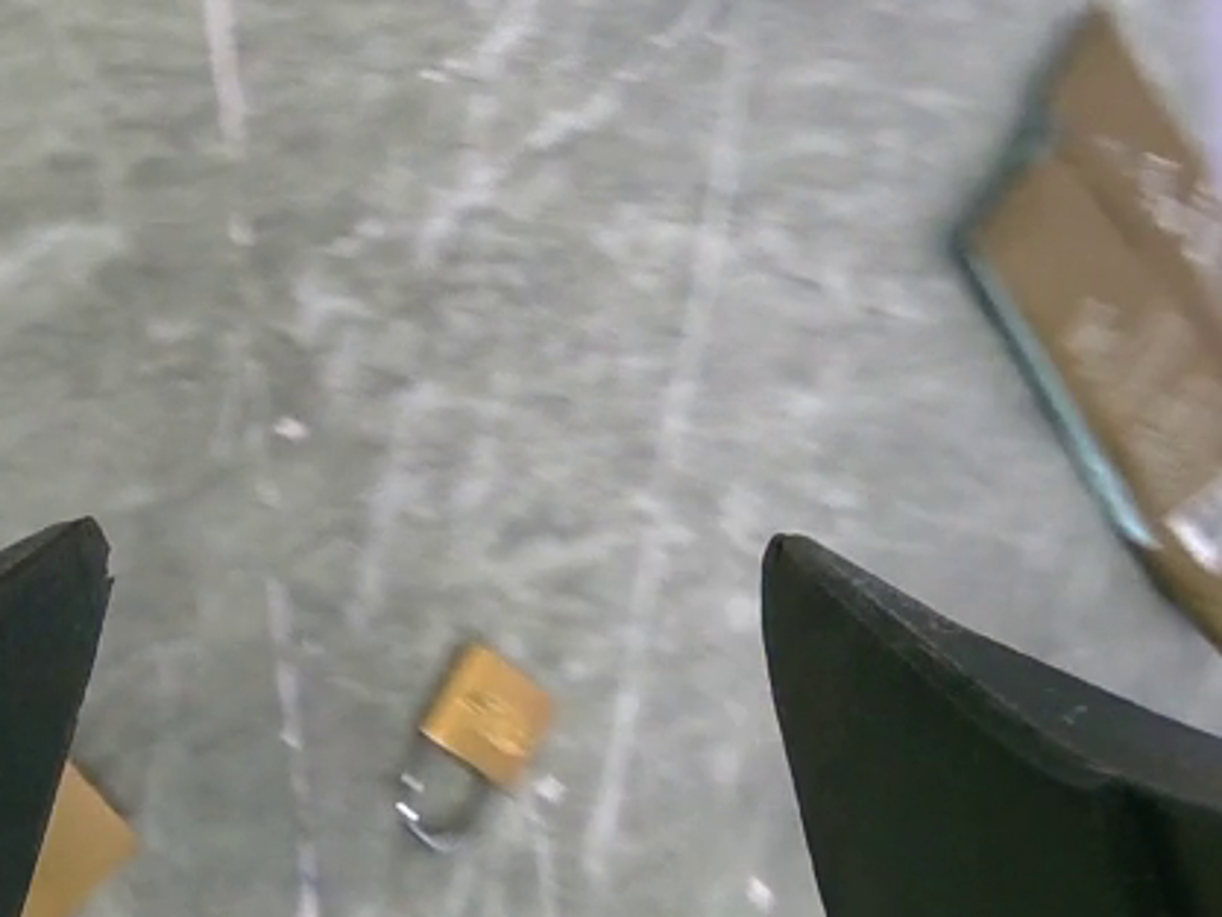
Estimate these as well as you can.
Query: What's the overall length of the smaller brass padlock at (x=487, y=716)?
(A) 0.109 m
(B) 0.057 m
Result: B
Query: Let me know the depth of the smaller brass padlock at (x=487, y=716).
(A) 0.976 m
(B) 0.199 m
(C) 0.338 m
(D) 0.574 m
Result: C
